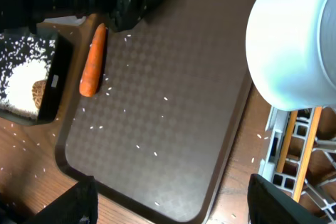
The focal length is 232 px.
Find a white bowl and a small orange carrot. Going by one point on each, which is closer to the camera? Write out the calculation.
White bowl: pixel (316, 43), depth ≈ 15.9 cm
Small orange carrot: pixel (92, 59), depth ≈ 40.1 cm
Depths: 15.9 < 40.1
Answer: white bowl
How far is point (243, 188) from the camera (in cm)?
31.3
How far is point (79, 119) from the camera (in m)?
0.42
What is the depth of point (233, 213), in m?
0.31
